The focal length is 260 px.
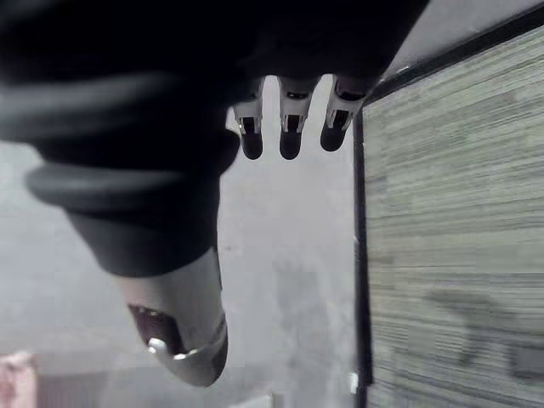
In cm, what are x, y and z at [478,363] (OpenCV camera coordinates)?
(41.5, 29.2, 48.9)

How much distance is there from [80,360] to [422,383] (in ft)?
2.109

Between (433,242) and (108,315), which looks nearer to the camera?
(108,315)

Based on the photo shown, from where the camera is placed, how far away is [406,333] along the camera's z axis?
1.961 ft

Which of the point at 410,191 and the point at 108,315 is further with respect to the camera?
the point at 410,191

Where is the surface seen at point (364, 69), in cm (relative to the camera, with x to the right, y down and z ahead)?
(3.3, -4.8, 8.6)

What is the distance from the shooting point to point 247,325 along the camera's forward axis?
429 millimetres

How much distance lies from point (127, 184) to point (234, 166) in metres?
0.409

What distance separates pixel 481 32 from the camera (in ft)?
1.871

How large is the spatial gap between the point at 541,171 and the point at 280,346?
1.979ft

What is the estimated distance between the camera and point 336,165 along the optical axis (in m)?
0.691

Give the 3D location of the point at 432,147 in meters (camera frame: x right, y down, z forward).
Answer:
(0.427, -0.168, 0.651)

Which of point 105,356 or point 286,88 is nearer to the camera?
point 286,88

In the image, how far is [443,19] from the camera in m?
0.559

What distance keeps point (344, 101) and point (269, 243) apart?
0.379 m

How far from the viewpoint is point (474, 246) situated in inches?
21.21

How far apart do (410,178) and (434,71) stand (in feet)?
0.976

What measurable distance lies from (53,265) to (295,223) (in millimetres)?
400

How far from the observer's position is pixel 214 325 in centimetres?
8.4

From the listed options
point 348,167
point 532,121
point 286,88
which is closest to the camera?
point 286,88

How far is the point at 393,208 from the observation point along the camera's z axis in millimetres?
689

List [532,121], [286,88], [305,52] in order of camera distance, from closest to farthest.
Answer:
[305,52]
[286,88]
[532,121]

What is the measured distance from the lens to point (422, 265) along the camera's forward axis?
0.605 metres
